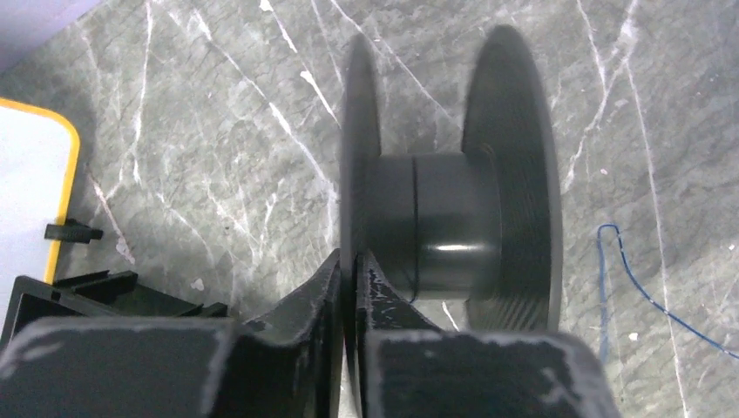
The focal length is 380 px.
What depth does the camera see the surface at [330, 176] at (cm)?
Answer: The depth is 31.9 centimeters.
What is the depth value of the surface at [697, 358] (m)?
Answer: Estimated at 0.286 meters.
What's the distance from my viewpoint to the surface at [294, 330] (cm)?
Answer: Roughly 7.3 centimeters.
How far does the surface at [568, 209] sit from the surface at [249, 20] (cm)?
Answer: Approximately 31.0 centimeters.
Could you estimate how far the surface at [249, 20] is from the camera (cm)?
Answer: It's about 32.5 centimeters away.
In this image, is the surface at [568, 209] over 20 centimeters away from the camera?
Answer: Yep.
